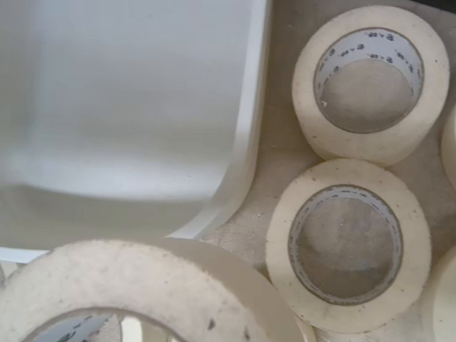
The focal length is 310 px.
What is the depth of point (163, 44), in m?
0.321
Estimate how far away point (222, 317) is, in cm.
7.7
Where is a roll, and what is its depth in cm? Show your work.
Position in the image: (384, 34)
Endpoints: (361, 159), (380, 6)
Span in the image = √((380 − 361)² + (159 − 6)²) = 154 px
Actual span ≈ 11.3 cm
Distance from the camera = focal length × actual span / span in the image = 310 × 11.3 / 154 = 22.7 cm
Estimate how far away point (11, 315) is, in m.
0.087
